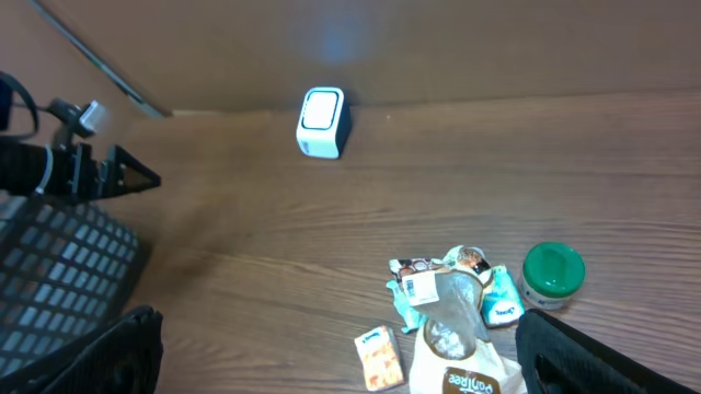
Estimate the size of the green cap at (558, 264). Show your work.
Actual span ≈ 7.0 cm
Endpoints: (534, 290), (574, 249)
Apparent span = √((574 - 534)² + (290 - 249)²) = 57 px
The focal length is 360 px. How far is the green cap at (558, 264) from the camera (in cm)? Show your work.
Depth = focal length × actual span / apparent span = 360 × 7.0 / 57 = 44.2 cm
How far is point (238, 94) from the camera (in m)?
0.902
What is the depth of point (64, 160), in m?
0.429
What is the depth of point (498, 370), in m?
0.436
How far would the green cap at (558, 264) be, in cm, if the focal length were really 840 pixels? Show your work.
Depth = focal length × actual span / apparent span = 840 × 7.0 / 57 = 103.2 cm
